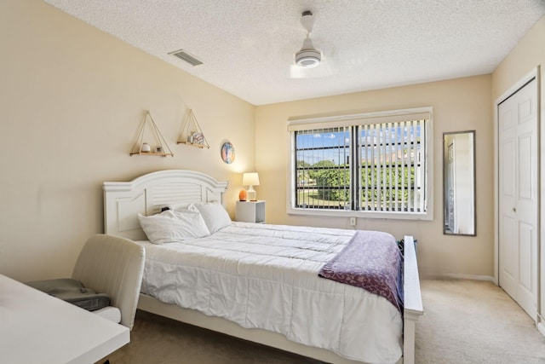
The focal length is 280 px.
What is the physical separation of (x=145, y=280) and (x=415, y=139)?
11.9 feet

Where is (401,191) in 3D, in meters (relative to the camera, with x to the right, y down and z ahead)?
(1.80, 0.13, 3.96)

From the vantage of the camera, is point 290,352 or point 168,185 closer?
point 290,352

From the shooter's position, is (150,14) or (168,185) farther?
(168,185)

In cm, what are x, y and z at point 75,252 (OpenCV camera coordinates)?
(-161, 58, 232)

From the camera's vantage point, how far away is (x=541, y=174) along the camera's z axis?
237 cm

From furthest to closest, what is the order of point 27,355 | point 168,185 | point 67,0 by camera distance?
point 168,185 > point 67,0 > point 27,355

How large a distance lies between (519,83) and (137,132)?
12.3 ft

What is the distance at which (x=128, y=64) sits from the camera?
276cm

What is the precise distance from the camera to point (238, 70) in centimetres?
337

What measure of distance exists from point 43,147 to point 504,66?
448 cm

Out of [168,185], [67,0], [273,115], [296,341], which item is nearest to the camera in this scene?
[296,341]

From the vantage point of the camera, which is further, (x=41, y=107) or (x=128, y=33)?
(x=128, y=33)

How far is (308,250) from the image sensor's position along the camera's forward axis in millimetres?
2355

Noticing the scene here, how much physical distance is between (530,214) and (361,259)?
70.4 inches

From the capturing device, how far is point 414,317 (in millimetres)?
1491

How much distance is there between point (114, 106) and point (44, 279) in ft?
5.02

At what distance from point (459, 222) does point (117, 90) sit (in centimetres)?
424

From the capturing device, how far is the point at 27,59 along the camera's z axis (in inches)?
80.3

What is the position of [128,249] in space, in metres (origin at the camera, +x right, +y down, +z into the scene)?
(-0.76, 0.35, 1.49)

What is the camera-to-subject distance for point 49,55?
217 centimetres

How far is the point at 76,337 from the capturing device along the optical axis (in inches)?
33.1

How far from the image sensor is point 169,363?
1930mm
